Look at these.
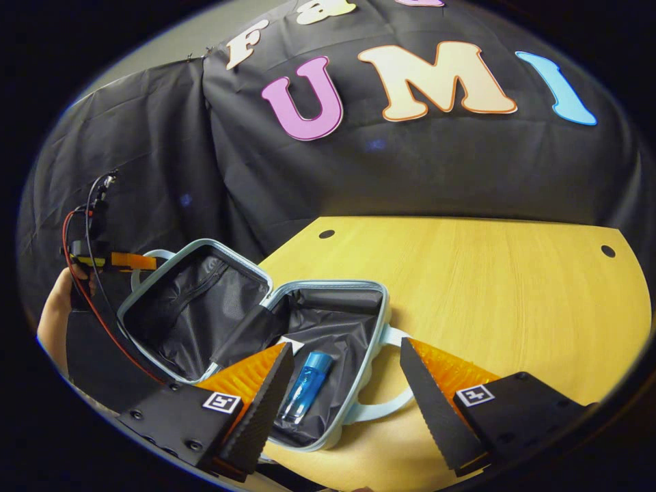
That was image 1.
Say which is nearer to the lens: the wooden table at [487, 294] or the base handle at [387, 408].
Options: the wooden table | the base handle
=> the base handle
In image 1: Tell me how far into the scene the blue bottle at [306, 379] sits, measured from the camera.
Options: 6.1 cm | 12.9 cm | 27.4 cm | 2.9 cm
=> 27.4 cm
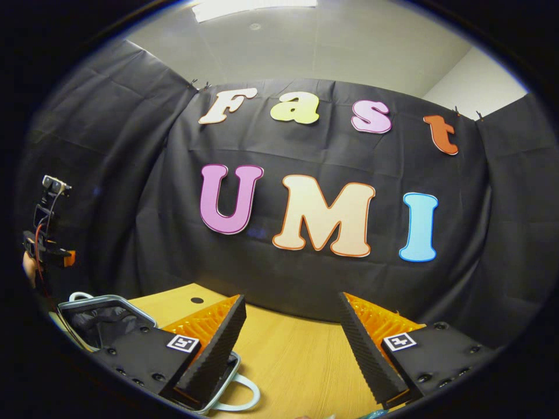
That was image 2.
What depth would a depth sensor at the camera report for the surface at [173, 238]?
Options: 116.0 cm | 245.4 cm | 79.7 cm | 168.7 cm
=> 79.7 cm
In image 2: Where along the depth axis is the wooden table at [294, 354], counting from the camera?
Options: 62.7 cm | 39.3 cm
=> 39.3 cm
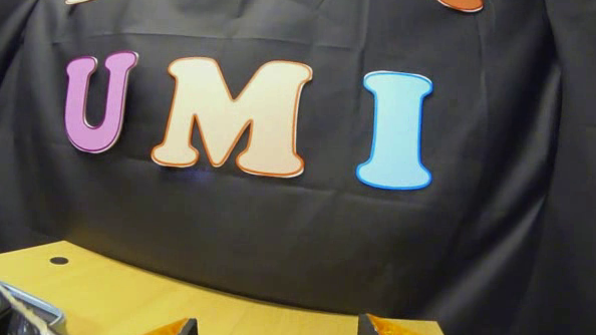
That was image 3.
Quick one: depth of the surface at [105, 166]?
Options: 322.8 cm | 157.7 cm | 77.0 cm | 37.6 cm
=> 77.0 cm
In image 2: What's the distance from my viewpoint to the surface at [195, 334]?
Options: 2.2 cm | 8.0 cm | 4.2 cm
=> 8.0 cm
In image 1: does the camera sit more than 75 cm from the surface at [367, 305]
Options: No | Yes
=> No
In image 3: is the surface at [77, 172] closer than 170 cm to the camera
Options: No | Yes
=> Yes
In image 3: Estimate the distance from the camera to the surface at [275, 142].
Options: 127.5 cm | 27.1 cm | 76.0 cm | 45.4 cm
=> 76.0 cm
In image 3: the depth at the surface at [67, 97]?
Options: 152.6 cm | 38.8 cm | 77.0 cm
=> 77.0 cm
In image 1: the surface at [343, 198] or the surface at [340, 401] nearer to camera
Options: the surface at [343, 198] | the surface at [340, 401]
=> the surface at [340, 401]
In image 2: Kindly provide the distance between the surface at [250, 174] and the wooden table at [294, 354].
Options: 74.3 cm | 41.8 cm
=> 74.3 cm
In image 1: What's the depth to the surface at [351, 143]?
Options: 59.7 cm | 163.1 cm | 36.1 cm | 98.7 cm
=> 59.7 cm
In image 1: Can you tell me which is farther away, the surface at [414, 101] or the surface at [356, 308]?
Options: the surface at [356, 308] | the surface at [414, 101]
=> the surface at [414, 101]
